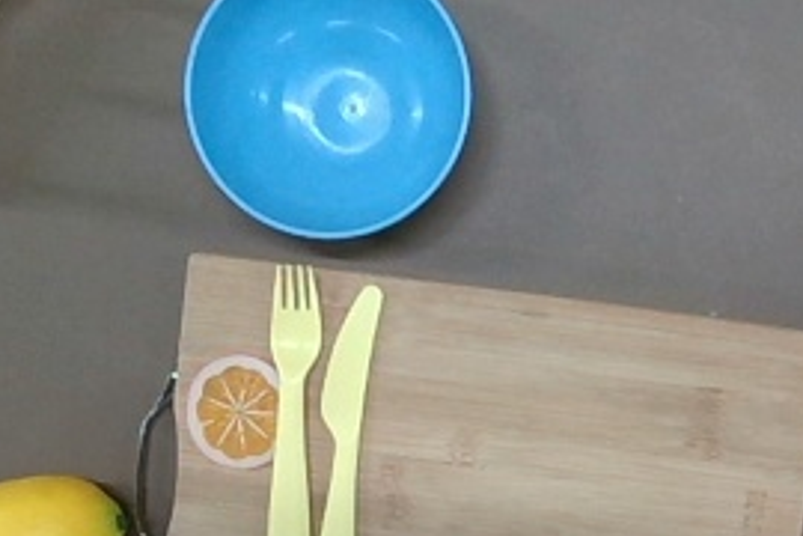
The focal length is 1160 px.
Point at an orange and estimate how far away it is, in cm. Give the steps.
Location: (233, 394)
Edge pixels: (233, 355), (233, 466)
Apparent size = 466 - 355 = 111 px
Actual size ≈ 5.6 cm
Distance = focal length * actual size / apparent size = 1160 * 5.6 / 111 = 58.5 cm
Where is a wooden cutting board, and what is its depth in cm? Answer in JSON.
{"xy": [581, 469], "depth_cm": 58.8}
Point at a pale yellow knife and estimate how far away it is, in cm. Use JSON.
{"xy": [343, 391], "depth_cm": 58.4}
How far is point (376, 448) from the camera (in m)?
0.589
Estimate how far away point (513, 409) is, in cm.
58.5
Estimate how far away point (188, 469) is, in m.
0.595
